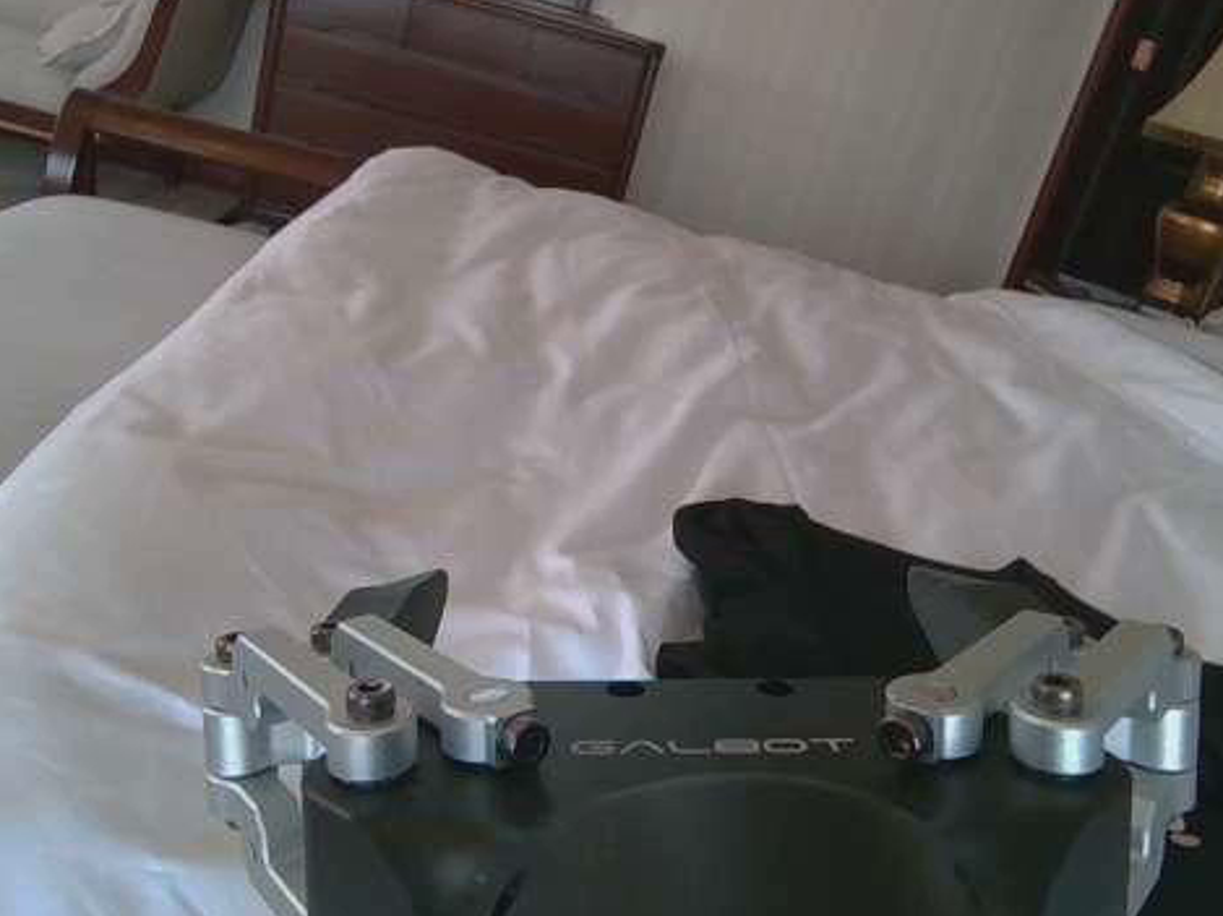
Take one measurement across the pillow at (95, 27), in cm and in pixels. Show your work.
True size ≈ 27.8 cm
Opposite edges: (46, 58), (130, 6)
Apparent size = √((130 − 46)² + (58 − 6)²) = 99 px
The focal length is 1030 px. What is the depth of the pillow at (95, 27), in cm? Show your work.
Depth = focal length × true size / apparent size = 1030 × 27.8 / 99 = 289.2 cm
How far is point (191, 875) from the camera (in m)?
0.33
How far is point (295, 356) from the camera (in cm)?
70.9
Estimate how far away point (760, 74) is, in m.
3.60
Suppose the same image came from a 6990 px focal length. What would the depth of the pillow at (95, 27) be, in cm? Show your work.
Depth = focal length × true size / apparent size = 6990 × 27.8 / 99 = 1962.8 cm
